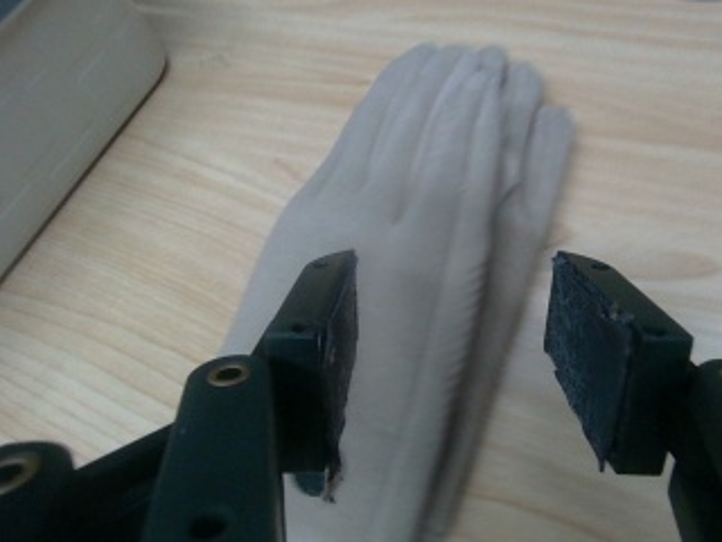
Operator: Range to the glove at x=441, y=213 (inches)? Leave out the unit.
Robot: 7.3
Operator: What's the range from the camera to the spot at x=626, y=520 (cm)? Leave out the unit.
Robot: 13.4
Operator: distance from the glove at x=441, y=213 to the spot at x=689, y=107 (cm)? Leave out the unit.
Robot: 11.5
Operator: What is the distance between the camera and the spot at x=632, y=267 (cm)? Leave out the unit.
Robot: 16.7
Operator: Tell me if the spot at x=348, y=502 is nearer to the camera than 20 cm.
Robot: Yep.
